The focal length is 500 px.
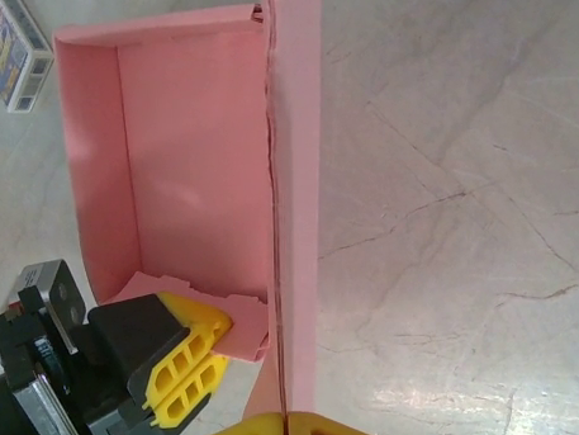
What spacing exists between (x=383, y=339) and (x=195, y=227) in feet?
0.39

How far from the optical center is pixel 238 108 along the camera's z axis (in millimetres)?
249

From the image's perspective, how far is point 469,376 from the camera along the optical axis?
0.22m

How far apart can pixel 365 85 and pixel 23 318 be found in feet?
0.59

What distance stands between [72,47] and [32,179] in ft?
0.67

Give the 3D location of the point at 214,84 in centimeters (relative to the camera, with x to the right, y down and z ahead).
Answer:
(-3.7, -6.6, 25.1)

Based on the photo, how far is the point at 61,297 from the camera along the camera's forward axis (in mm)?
249

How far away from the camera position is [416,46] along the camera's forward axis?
0.21 m

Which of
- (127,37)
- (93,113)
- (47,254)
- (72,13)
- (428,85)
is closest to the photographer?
(428,85)

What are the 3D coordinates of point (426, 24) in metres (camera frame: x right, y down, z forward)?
(0.056, -0.078, 0.210)

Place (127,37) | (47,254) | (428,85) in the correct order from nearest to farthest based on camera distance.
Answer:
(428,85)
(127,37)
(47,254)

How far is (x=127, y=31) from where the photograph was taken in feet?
0.73

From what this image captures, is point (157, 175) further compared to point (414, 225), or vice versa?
point (157, 175)

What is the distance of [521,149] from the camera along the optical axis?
19.6 centimetres

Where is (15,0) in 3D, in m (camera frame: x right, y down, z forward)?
(-0.199, -0.157, 0.366)

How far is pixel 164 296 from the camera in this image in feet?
0.82

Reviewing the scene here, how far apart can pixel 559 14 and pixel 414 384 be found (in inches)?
6.53

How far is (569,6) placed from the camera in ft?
0.59

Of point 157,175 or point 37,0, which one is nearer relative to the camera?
point 157,175

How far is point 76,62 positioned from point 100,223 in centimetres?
8.3

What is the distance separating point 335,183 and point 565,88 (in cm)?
10.3

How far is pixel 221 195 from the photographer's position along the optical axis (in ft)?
0.87

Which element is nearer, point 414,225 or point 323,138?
point 414,225
